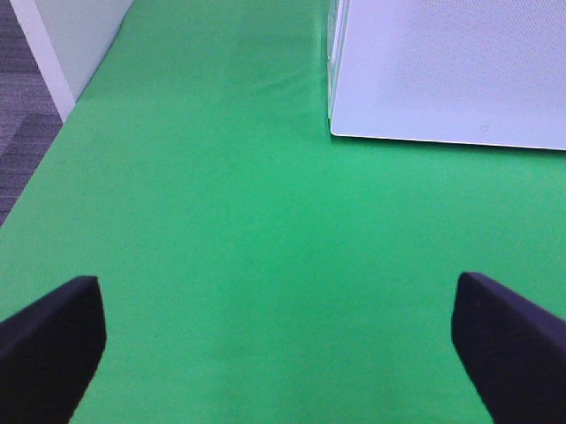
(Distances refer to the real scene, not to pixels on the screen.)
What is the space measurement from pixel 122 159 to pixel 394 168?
1.092ft

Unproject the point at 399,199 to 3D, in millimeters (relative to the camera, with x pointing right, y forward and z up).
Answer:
(135, 500, -7)

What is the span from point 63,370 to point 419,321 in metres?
0.36

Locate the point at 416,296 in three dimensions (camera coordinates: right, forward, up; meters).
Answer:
(0.130, 0.420, -0.099)

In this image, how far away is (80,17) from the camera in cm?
61.0

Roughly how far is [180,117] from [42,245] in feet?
0.77

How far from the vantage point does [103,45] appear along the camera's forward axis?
681 mm

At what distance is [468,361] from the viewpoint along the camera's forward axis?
11.6cm

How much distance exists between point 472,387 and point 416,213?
18.5cm

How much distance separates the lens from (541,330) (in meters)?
0.09

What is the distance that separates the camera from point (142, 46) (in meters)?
0.70

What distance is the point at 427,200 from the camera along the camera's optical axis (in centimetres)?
49.9

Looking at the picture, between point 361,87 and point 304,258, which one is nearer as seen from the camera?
point 304,258

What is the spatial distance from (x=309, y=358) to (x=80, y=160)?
1.178 feet

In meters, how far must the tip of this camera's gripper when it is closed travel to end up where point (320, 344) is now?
0.29

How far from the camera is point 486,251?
17.93 inches

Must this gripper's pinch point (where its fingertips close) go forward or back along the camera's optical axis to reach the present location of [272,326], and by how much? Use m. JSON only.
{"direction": "forward", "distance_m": 0.277}

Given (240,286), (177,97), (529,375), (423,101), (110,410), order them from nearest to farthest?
(529,375)
(110,410)
(240,286)
(423,101)
(177,97)

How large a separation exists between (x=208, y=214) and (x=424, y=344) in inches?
9.96

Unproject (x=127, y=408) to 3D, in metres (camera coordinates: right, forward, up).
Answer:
(-0.122, 0.351, -0.172)

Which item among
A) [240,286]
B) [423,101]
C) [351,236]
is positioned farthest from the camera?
[423,101]

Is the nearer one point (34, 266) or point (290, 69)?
point (34, 266)

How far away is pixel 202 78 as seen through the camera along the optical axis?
2.130ft

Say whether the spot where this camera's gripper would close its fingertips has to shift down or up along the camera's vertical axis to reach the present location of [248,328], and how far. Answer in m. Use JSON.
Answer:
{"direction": "down", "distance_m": 0.091}

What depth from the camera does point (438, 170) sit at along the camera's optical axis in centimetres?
53.2

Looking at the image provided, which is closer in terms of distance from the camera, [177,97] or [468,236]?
[468,236]

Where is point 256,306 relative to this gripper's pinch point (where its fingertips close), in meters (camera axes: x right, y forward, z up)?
(-0.024, 0.289, -0.075)
